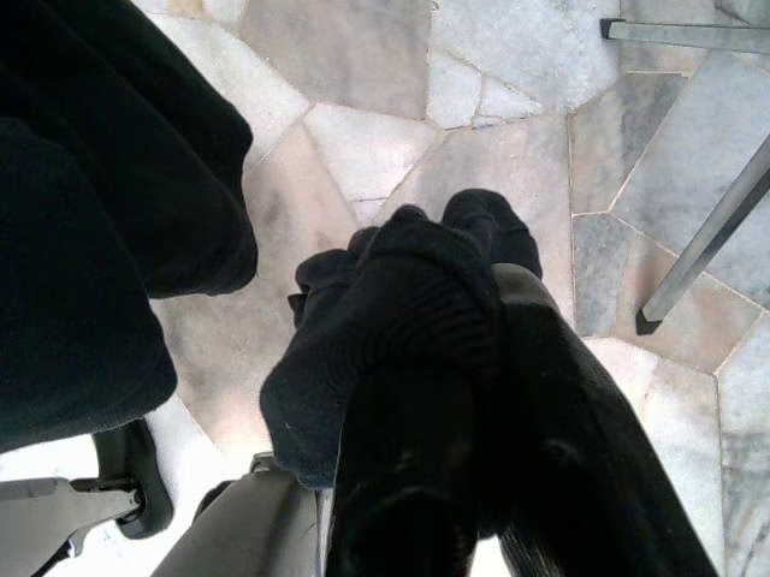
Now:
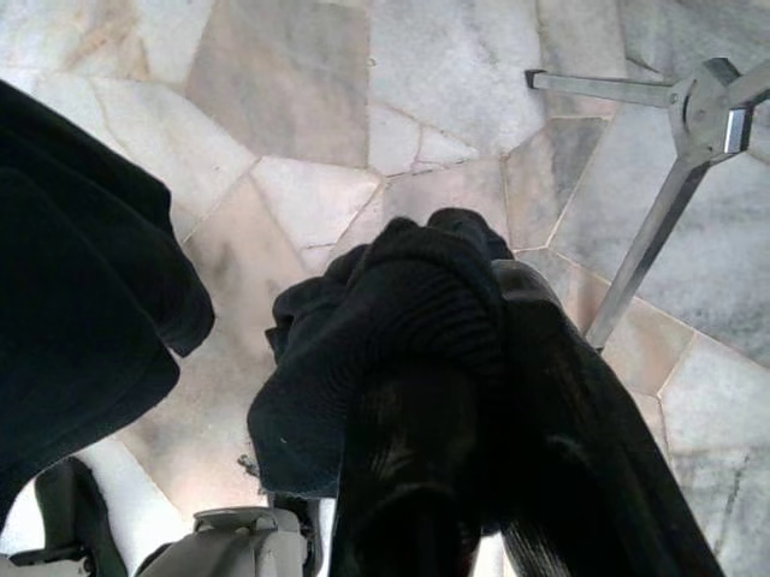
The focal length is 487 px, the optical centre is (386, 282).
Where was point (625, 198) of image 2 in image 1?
[698, 164]
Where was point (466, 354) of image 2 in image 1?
on the gripper
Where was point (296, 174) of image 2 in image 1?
[350, 123]
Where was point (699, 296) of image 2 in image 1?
out of view
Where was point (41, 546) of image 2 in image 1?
[96, 475]
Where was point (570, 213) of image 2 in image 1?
[637, 177]
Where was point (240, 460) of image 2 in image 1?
hidden
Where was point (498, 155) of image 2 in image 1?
[564, 111]
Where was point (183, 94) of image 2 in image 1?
[237, 34]
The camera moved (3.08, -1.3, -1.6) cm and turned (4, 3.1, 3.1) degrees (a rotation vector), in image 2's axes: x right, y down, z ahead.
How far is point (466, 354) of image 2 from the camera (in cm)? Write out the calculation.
Match in image 1: it moves with the camera, so can't triangulate
Depth by eye ~ 6.0 cm
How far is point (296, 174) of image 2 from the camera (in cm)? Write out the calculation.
Match in image 1: (350, 123)
Lens distortion: small
Without the rotation = (350, 123) rotated by (-4, -3.1, -3.1) degrees = (317, 162)
Parallax in x = 317 - 296 = 21 px
Pixels from centre = 317 - 386 = -69 px
Depth = (focal length * move right - pixels from centre * move ahead) / parallax = (487 * 3.08 - (-69) * (-1.6)) / 21 = (1499.96 - 110.4) / 21 = 1389.56 / 21 = 66.2 cm
